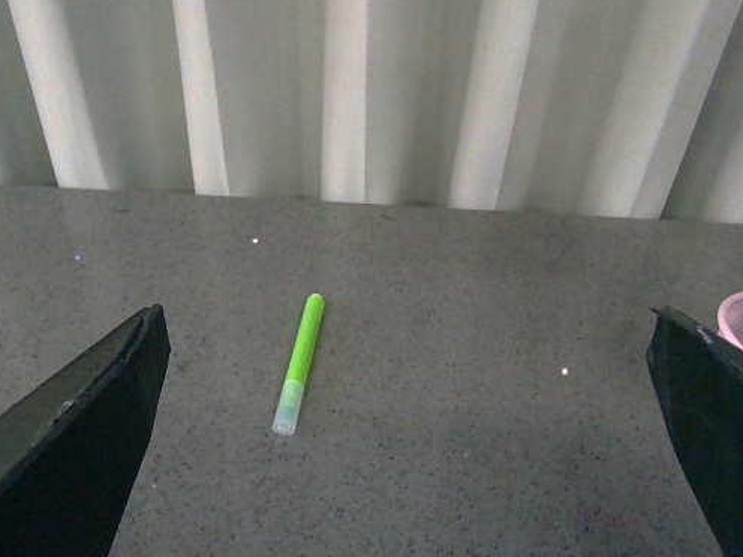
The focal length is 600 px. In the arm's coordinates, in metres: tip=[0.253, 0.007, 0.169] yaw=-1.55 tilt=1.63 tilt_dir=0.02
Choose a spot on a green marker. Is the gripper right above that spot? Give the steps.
Green marker: at (286, 414)
Going straight down, the gripper lands: below the image
Offset right in the image ≈ -0.045 m
Offset up in the image ≈ 0.230 m
Image right, in the arm's axes = (cos(yaw), sin(yaw)) = (cos(-1.55), sin(-1.55)) = (0.021, -1.000)
Image up, in the arm's axes = (-sin(yaw), cos(yaw)) = (1.000, 0.021)
Move = offset right × image right + offset up × image up = -0.045 × (0.021, -1.000) + 0.230 × (1.000, 0.021) = (0.229, 0.050) m
New position = tip + move = (0.253, 0.007) + (0.229, 0.050) = (0.482, 0.057) m
Distance to move = √(0.229² + 0.050²) = 0.234 m
Lined up (within 0.02 m)? 0.234 ≥ 0.02, so no
